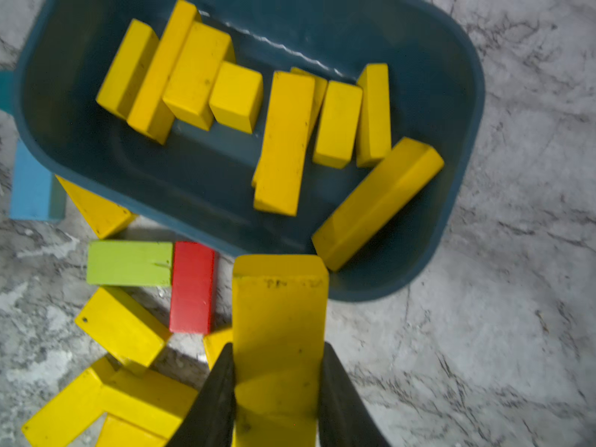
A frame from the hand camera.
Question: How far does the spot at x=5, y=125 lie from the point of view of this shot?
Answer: Approximately 0.177 m.

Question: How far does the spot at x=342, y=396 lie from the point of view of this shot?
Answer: Approximately 0.072 m.

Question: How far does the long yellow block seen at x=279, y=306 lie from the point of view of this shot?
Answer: Approximately 0.077 m.

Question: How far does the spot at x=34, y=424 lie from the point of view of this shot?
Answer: Approximately 0.158 m.

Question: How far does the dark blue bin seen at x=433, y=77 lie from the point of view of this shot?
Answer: Approximately 0.167 m.

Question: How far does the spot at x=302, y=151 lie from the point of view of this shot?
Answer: Approximately 0.167 m.

